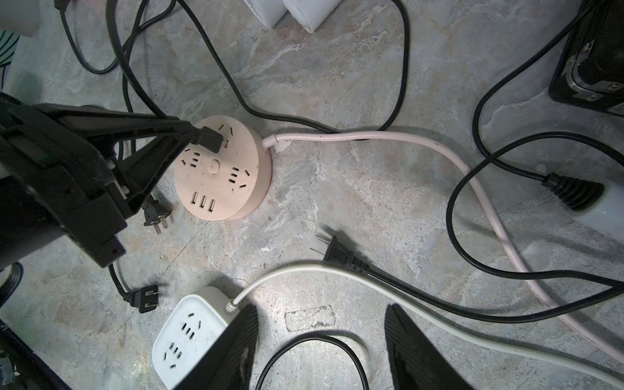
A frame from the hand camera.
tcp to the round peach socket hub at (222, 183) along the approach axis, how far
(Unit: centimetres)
15.1 centimetres.

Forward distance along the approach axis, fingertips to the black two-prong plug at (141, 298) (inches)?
4.7 inches.

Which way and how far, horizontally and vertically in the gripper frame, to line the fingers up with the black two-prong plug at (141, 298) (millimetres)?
Left by 213 millimetres, down by 135 millimetres.

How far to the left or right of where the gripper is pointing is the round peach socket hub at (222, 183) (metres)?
Left by 0.104 metres.

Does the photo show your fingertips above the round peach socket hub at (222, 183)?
No.

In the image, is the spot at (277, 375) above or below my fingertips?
Below.

